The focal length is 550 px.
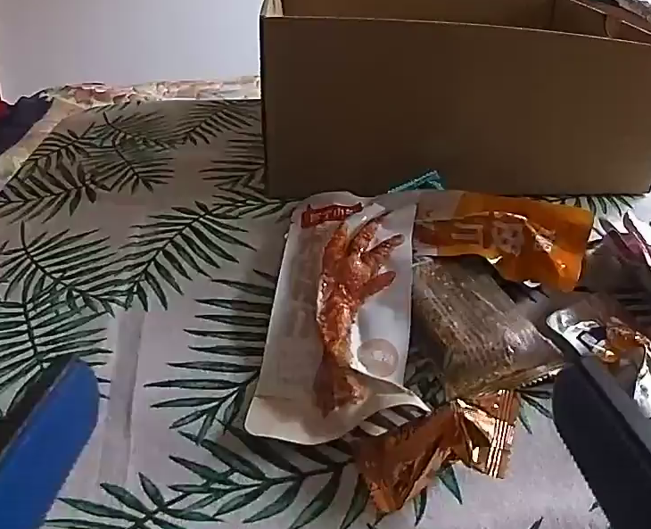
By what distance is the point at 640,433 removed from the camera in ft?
0.250

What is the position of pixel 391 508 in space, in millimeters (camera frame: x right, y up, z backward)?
(23, -87, -181)

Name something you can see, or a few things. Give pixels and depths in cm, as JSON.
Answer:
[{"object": "cardboard box", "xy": [466, 103], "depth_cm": 32.6}]

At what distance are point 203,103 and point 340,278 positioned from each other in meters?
0.328

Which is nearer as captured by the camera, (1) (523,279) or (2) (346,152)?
(1) (523,279)

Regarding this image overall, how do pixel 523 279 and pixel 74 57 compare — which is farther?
pixel 74 57

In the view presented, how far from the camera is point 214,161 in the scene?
41.0 cm

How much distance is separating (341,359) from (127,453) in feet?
0.304

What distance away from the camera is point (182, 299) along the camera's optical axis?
0.905 ft

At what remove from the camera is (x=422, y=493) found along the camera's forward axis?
18.7 centimetres

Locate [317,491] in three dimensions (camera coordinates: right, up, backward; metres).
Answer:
(-0.003, -0.083, -0.187)

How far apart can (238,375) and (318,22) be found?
0.196 metres

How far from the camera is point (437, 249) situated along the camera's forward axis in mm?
278

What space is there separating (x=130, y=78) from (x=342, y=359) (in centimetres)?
213.7

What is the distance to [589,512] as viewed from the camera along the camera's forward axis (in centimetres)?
17.2

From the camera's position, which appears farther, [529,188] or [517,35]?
[529,188]

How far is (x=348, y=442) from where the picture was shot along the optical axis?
20.6cm

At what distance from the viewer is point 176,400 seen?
0.219m
